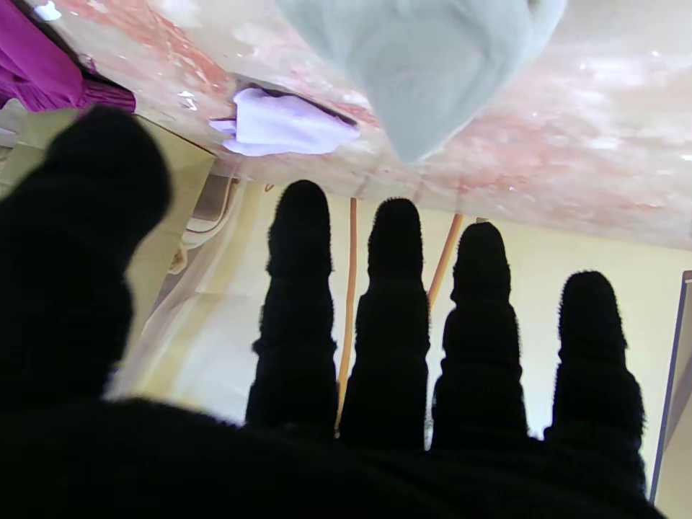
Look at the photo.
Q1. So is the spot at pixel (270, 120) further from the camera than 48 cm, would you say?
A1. No.

